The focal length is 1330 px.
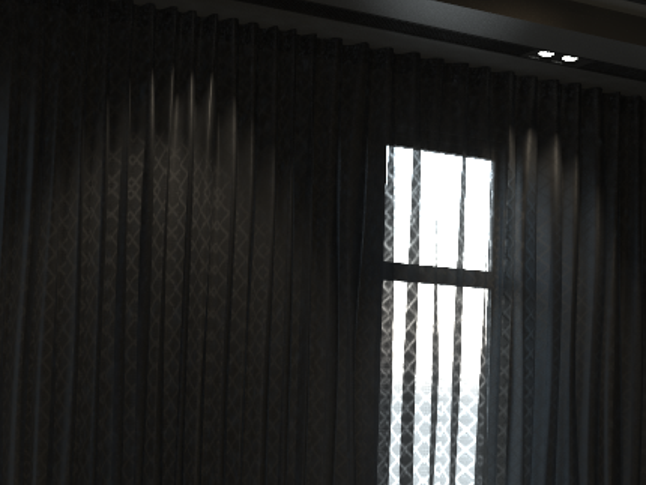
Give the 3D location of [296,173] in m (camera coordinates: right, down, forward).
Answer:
(-0.13, -0.35, 6.89)

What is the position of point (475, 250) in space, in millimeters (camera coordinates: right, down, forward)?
(828, 39, 7223)

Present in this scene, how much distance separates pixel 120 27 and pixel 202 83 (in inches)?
18.2

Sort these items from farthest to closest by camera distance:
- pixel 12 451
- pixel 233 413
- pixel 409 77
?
pixel 409 77
pixel 233 413
pixel 12 451

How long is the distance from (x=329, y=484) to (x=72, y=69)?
2338mm

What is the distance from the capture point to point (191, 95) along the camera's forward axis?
659 cm

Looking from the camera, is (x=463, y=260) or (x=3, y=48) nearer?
(x=3, y=48)

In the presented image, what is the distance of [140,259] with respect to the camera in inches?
252

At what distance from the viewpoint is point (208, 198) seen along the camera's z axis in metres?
6.54

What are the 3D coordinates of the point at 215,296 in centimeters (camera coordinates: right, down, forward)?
(-52, 27, 663)

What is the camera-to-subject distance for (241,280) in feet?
21.8

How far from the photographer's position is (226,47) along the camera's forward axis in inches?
266

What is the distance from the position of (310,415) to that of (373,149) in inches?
56.9

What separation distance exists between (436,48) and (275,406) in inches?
83.0

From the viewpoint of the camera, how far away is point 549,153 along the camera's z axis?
7504 mm

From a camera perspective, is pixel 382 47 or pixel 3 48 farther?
pixel 382 47

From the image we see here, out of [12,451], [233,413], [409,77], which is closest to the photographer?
[12,451]

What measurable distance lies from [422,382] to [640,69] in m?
2.15

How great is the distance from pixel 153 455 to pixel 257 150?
1613 mm

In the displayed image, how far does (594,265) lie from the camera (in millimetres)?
7529

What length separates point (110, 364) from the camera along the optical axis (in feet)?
20.7

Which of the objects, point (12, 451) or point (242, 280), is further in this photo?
point (242, 280)

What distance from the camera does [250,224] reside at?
6650 millimetres
